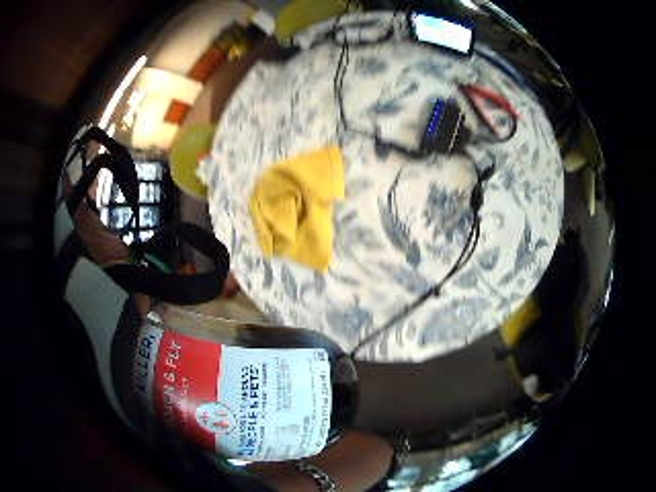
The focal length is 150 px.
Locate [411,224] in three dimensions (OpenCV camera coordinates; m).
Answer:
(0.104, -0.017, 0.192)

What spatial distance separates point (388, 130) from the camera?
0.608 feet

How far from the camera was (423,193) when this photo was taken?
181 mm

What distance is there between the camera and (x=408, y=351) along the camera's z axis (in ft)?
0.668

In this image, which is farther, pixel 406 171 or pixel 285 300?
pixel 285 300

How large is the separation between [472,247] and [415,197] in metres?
0.104

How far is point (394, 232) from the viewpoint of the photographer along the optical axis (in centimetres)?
20.1

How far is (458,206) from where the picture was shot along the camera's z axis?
0.164 m

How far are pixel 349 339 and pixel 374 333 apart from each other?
1.91 inches

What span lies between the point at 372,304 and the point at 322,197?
17.8 cm

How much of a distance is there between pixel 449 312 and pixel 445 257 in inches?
3.40

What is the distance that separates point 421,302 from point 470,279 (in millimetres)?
78

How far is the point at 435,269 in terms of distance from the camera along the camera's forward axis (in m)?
0.183

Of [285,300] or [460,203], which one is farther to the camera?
[285,300]

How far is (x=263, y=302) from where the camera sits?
319 millimetres

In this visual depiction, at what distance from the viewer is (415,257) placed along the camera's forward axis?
0.194m

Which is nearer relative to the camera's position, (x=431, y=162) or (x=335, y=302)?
(x=431, y=162)

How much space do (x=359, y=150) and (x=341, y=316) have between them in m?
0.266

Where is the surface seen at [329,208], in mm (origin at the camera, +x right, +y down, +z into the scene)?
(-6, -43, 228)

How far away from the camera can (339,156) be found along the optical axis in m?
0.215

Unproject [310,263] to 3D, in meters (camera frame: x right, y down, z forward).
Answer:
(-0.037, 0.044, 0.251)
